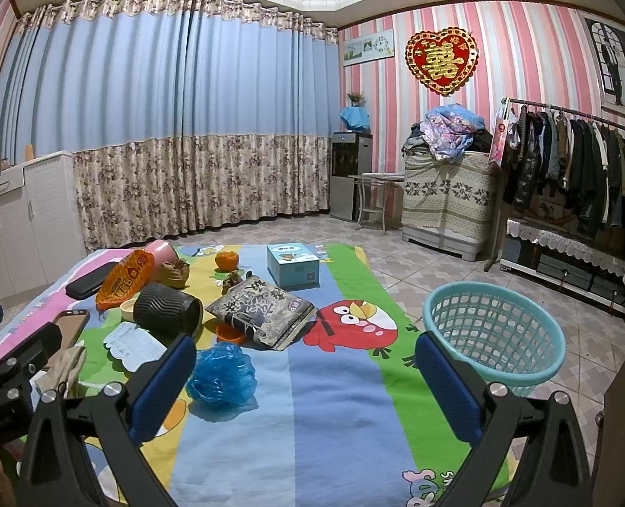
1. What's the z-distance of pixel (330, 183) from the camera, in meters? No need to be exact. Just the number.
3.2
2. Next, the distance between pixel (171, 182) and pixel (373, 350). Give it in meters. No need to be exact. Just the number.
2.4
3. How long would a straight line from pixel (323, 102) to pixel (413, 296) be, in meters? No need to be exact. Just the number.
2.6
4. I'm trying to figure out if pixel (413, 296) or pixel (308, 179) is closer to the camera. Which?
pixel (413, 296)
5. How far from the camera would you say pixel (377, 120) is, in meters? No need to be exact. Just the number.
2.7
